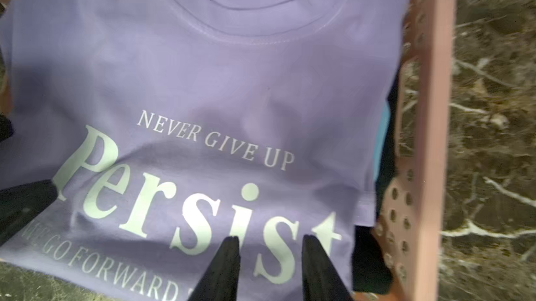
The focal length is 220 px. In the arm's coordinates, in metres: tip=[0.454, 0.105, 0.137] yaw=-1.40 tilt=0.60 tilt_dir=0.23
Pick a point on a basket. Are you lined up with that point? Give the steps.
Basket: pixel (414, 205)
Where the gripper would land if it went straight down: (271, 216)
Error right in the image ≈ 0.089 m
Error up in the image ≈ 0.007 m
Image right, in the arm's axes = (cos(yaw), sin(yaw)) = (cos(-1.40), sin(-1.40)) = (0.170, -0.985)
Image up, in the arm's axes = (-sin(yaw), cos(yaw)) = (0.985, 0.170)
Move = error right × image right + error up × image up = 0.089 × (0.170, -0.985) + 0.007 × (0.985, 0.170) = (0.022, -0.086) m
Target = tip + move = (0.454, 0.105) + (0.022, -0.086) = (0.476, 0.019) m
Distance to move = √(0.022² + (-0.086)²) = 0.089 m
Lined up (within 0.02 m)? 0.089 ≥ 0.02, so no
